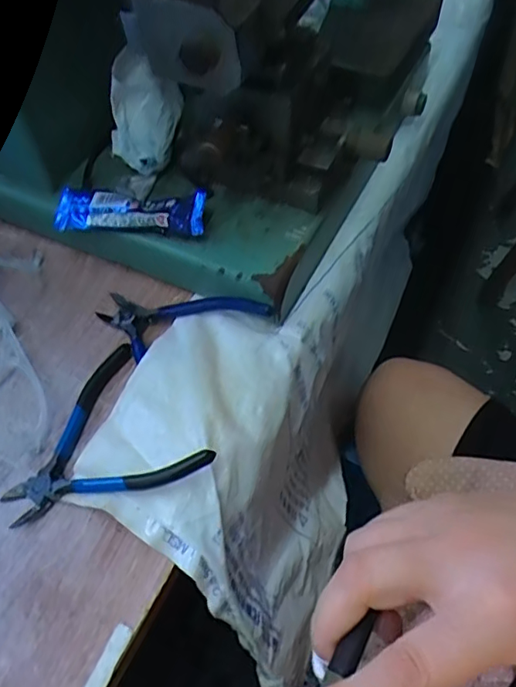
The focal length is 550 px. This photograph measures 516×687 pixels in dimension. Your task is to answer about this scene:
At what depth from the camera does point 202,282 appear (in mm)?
392

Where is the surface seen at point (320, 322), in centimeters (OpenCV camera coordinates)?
(4.4, -1.5, 39.5)

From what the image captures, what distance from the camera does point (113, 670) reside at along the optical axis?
279 millimetres

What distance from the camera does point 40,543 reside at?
31.6 centimetres

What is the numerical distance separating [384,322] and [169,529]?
1.880 feet

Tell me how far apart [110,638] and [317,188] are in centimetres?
30.0

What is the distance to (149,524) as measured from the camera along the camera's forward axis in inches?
12.09

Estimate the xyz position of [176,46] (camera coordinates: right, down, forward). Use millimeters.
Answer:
(-44, -159, 296)

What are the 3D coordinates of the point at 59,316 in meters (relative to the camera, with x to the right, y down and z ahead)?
(-0.146, -0.020, 0.408)

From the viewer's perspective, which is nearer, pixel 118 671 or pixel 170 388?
pixel 118 671

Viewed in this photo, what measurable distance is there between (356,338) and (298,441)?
0.685ft

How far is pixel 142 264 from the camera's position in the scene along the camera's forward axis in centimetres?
41.4

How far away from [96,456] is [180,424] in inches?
2.15

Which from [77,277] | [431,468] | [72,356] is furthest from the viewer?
[431,468]

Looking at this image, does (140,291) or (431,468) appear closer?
(140,291)

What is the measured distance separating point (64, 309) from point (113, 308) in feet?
0.128

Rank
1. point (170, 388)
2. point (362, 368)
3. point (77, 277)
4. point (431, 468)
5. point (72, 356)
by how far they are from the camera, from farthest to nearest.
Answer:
1. point (362, 368)
2. point (431, 468)
3. point (77, 277)
4. point (72, 356)
5. point (170, 388)

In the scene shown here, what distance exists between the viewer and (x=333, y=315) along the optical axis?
409 mm

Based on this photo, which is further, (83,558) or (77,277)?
(77,277)

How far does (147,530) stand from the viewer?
1.004 feet

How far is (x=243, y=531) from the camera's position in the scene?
352 mm

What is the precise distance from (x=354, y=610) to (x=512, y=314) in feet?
4.165

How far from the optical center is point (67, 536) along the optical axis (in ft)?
1.043
